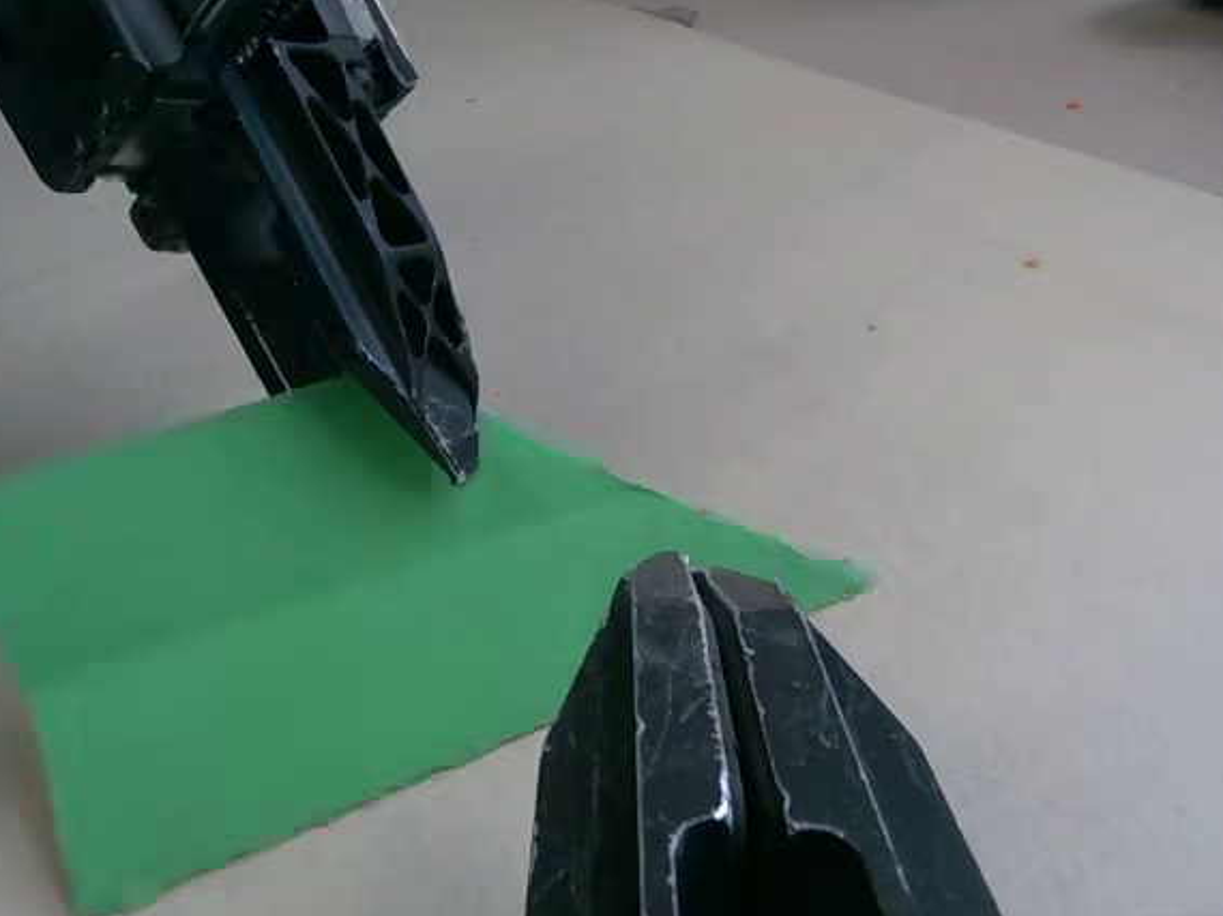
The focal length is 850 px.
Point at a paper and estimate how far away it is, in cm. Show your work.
Position in the image: (258, 621)
Endpoints: (346, 384), (472, 756)
Size in pixels = √((472 − 346)² + (756 − 384)²) = 393 px
True size ≈ 7.0 cm
Depth = focal length × true size ÷ size in pixels = 850 × 7.0 ÷ 393 = 15.1 cm
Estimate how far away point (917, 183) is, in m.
0.26
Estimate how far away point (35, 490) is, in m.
0.13
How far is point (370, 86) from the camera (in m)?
0.16
